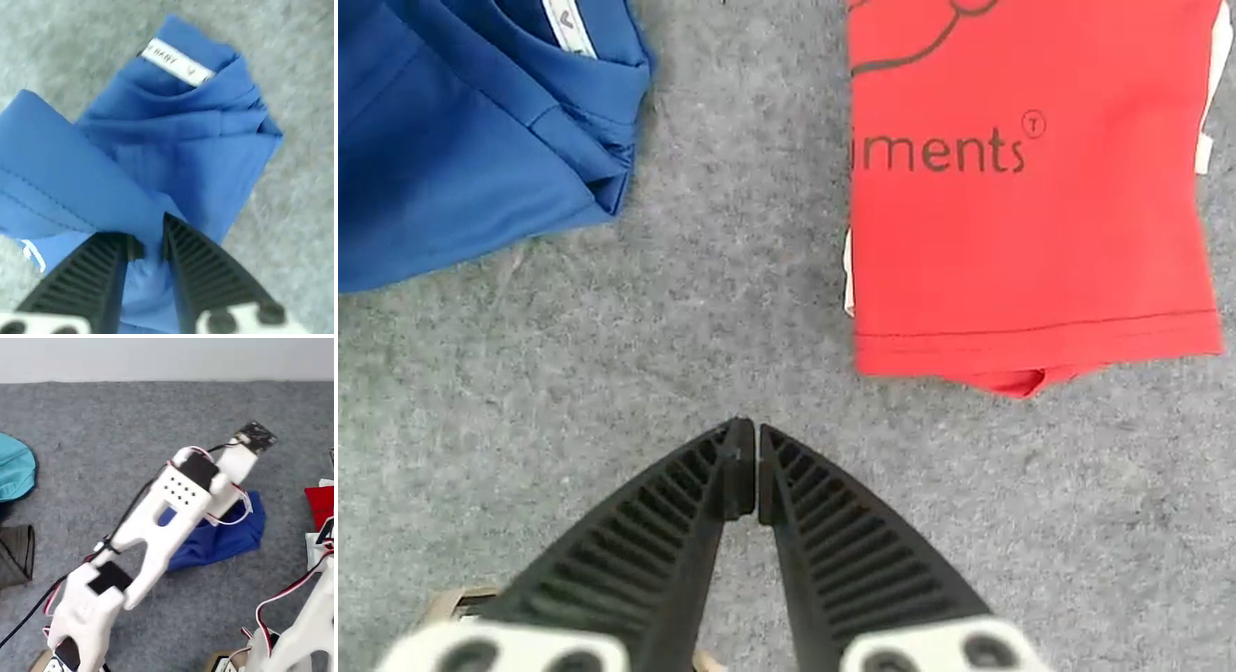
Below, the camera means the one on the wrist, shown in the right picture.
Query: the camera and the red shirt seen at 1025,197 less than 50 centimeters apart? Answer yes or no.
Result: Yes.
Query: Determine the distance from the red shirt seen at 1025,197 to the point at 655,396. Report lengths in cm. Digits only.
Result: 16.9
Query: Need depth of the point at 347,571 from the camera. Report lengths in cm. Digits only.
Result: 25.0
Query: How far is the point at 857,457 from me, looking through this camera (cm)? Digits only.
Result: 28.3
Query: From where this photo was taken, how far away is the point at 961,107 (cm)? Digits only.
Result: 24.1
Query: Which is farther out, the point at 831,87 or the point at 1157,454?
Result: point at 1157,454
